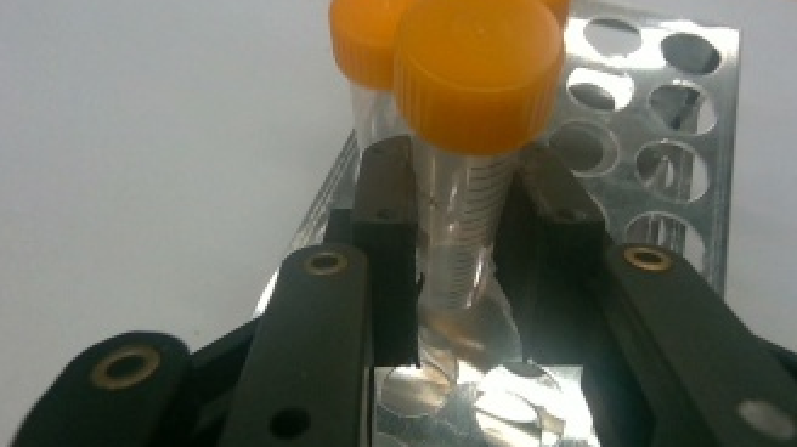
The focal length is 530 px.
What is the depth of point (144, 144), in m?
0.236
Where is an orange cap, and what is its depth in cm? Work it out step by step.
Location: (479, 47)
Endpoints: (400, 52), (555, 83)
Apparent span = √((555 - 400)² + (83 - 52)²) = 158 px
True span ≈ 1.8 cm
Depth = focal length · true span / apparent span = 530 · 1.8 / 158 = 6.0 cm
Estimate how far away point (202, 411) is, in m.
0.063
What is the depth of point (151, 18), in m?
0.282
